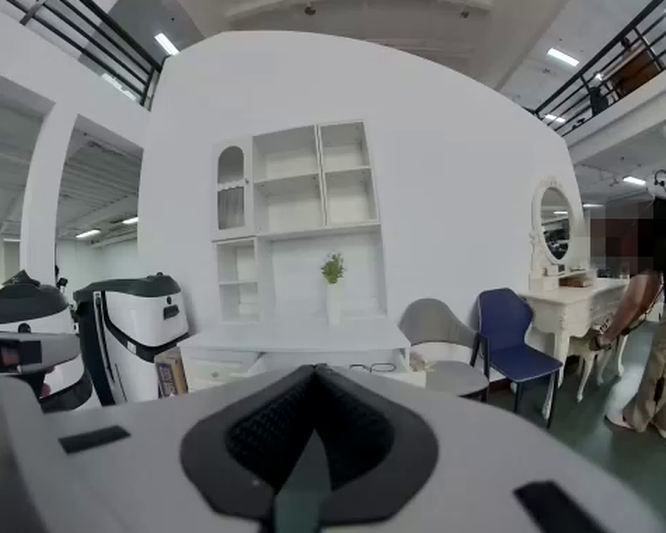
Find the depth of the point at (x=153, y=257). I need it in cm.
about 139.2 centimetres

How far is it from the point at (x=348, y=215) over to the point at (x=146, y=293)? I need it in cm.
about 128.3 centimetres

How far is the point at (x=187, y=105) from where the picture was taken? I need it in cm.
about 136.6 centimetres

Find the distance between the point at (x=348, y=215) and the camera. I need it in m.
about 1.320 metres

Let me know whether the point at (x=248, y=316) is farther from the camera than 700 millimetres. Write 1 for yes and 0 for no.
1

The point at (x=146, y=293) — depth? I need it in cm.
about 91.5 centimetres

